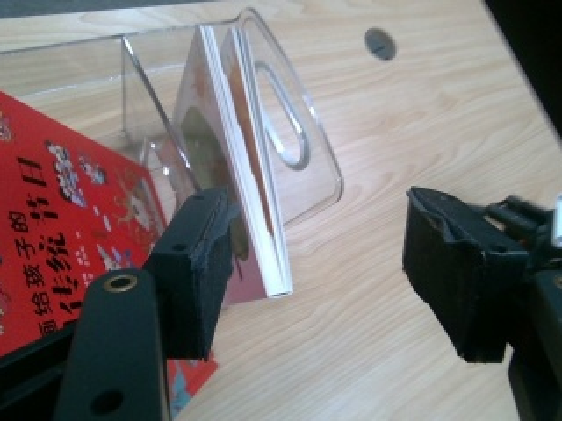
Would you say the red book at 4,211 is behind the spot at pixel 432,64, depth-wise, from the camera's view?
no
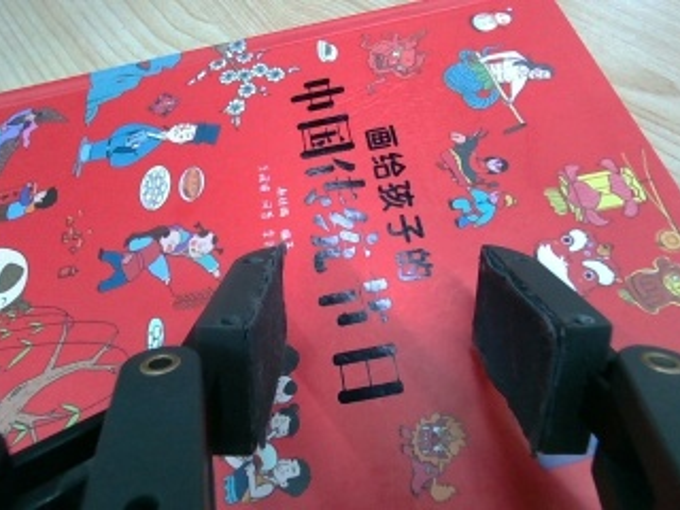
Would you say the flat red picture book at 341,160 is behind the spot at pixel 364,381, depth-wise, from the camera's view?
yes
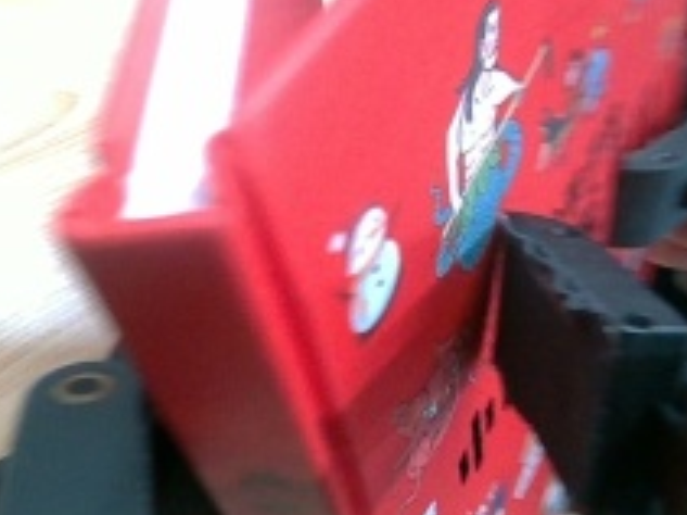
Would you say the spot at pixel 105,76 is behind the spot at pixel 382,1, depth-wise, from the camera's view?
yes
